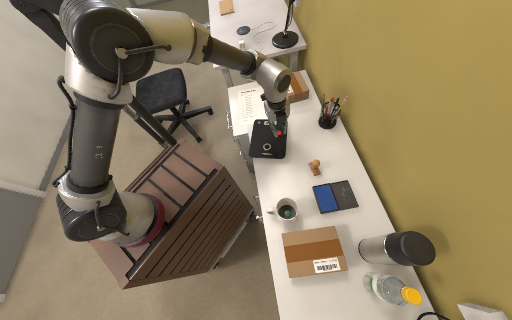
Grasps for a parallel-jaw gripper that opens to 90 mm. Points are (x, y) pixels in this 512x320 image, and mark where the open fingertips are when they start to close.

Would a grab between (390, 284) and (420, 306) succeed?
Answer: Yes

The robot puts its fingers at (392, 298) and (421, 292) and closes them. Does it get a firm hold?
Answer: Yes

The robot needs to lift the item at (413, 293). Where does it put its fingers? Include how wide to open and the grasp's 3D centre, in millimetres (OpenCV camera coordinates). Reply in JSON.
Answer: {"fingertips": [[405, 281], [406, 307]], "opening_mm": 52, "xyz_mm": [343, 308, 426]}

